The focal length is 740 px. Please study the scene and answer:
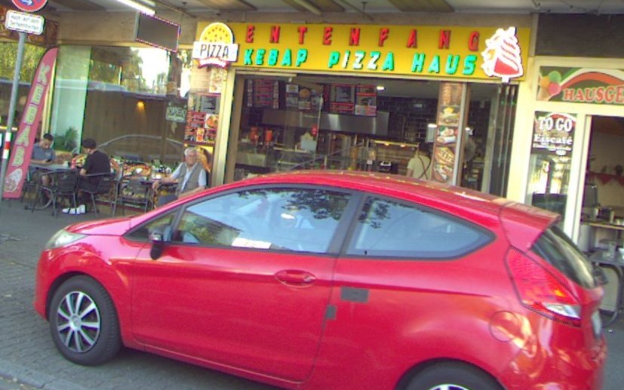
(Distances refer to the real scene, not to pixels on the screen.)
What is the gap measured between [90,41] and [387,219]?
30.1 ft

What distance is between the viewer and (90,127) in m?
13.2

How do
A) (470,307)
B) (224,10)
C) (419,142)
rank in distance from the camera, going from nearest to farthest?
(470,307) → (224,10) → (419,142)

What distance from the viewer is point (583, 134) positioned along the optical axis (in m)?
9.16

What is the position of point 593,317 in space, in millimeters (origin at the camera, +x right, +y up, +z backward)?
(1471, -617, -4069)

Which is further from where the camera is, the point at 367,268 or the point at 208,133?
the point at 208,133

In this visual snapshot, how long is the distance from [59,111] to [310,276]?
10018mm

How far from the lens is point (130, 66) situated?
12.3 meters

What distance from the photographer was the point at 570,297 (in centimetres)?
395

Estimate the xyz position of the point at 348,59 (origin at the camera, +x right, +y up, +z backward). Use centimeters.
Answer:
(50, 180, -1033)

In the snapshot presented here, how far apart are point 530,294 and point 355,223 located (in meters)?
0.99

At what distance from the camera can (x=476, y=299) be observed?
3944 millimetres

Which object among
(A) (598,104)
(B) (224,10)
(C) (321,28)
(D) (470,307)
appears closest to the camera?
(D) (470,307)

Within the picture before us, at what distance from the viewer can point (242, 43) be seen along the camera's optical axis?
1112cm

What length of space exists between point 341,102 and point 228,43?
340 cm

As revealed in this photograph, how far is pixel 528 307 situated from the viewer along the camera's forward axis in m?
3.89

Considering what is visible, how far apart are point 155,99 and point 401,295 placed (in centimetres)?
900

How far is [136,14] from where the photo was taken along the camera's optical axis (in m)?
12.1

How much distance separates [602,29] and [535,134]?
1412 mm

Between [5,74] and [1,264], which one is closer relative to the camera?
[1,264]

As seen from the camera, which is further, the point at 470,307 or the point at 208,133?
the point at 208,133

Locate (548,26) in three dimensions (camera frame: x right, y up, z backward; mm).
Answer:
(2882, 1993, -9302)

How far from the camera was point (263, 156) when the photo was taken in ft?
56.1
